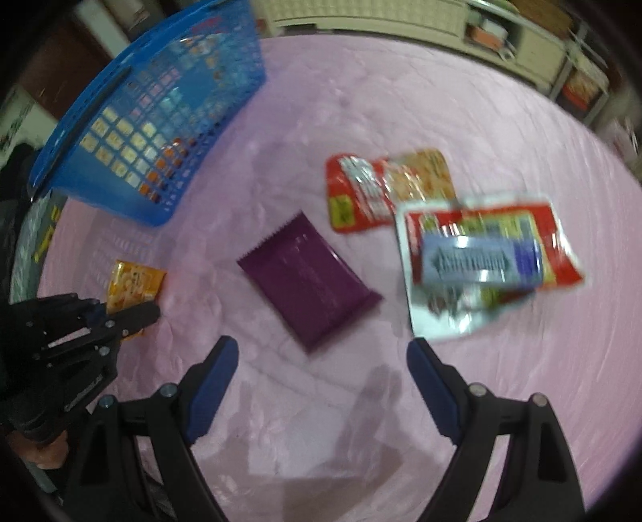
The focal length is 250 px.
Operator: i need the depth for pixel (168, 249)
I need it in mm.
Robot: approximately 168 mm
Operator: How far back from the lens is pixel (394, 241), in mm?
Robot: approximately 145 mm
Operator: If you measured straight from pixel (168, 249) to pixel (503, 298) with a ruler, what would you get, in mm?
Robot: approximately 244 mm
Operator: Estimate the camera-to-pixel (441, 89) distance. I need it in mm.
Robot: approximately 173 mm
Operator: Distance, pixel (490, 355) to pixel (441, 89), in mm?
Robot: approximately 239 mm
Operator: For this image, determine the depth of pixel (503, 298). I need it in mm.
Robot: approximately 124 mm
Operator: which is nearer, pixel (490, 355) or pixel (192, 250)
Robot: pixel (490, 355)
